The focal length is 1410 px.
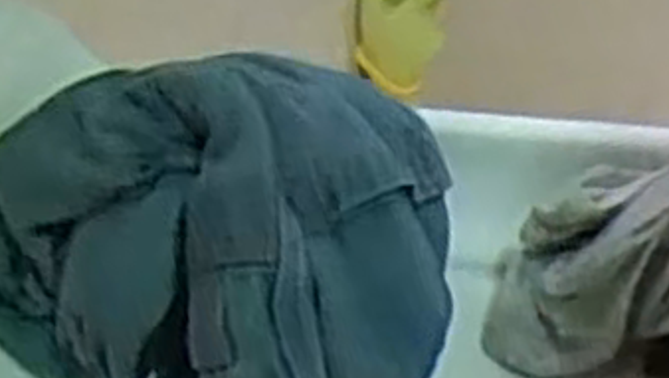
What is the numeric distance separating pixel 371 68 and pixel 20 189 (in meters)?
0.992

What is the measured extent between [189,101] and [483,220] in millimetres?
152

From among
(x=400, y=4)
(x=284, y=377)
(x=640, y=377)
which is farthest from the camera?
(x=400, y=4)

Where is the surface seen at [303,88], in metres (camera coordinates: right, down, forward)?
(-0.011, -0.035, 0.496)

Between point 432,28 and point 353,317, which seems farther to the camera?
point 432,28

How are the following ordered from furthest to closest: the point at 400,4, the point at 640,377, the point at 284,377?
the point at 400,4 > the point at 640,377 > the point at 284,377

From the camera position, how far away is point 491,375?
1.736 ft

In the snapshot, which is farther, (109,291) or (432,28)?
(432,28)

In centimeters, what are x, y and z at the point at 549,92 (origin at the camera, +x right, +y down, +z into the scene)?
(24.6, -11.2, 161.6)

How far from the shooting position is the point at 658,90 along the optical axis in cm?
164.9

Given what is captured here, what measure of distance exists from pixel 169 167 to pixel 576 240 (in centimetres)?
15.5

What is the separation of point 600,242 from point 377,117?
0.093 meters

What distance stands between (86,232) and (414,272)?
11.4 centimetres

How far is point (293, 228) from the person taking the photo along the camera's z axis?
1.559ft

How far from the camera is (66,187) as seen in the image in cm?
48.9

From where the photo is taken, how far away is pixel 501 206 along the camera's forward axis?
22.72 inches

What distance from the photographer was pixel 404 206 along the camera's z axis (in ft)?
1.625

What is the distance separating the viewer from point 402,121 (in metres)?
0.531

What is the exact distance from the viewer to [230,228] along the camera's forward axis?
46.8 centimetres

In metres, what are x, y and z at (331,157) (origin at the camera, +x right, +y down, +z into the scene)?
(-0.001, -0.011, 0.485)

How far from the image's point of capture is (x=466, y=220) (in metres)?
0.575

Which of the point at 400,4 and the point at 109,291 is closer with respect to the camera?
the point at 109,291

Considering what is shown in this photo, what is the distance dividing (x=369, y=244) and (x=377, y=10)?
39.90 inches
